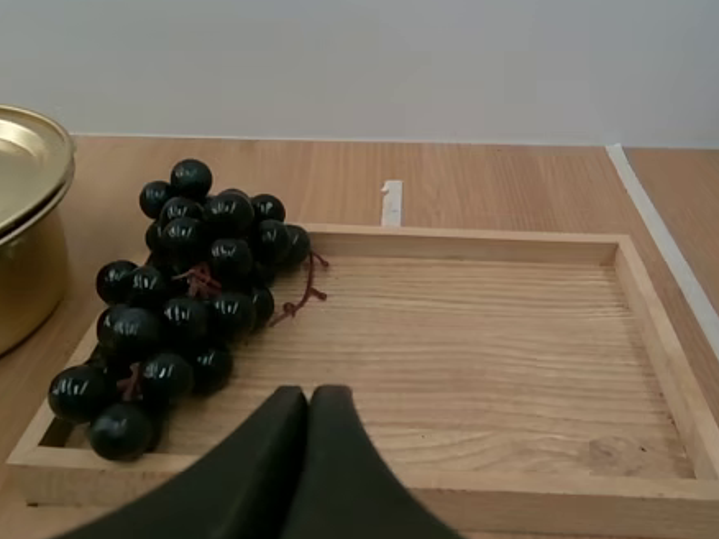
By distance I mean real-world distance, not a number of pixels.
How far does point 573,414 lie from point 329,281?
137 millimetres

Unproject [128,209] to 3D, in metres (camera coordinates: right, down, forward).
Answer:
(-0.147, -0.039, 0.412)

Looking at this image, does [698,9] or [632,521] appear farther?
[698,9]

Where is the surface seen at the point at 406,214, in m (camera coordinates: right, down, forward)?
(0.030, -0.035, 0.400)

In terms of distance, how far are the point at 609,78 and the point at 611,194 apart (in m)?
0.09

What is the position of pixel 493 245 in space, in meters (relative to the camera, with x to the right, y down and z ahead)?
(0.072, -0.013, 0.340)

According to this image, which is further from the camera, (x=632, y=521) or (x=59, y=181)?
(x=59, y=181)

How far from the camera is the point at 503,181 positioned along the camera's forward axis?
1.405 feet

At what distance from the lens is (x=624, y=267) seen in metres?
0.32

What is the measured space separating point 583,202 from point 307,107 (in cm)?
20.7

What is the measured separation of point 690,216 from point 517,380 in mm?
196

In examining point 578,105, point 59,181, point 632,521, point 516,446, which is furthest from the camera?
point 578,105

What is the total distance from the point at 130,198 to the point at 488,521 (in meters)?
0.31

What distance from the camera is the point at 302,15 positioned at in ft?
1.40

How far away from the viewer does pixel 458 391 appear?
0.27 meters

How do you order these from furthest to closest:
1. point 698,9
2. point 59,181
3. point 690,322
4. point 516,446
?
point 698,9 → point 690,322 → point 59,181 → point 516,446

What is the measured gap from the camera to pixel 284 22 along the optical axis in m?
0.43

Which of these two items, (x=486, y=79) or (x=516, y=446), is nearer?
(x=516, y=446)

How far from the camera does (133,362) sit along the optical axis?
250 millimetres

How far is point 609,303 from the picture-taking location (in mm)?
317

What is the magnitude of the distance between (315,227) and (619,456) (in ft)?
0.61

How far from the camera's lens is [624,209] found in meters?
0.40

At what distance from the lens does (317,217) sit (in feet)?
1.31
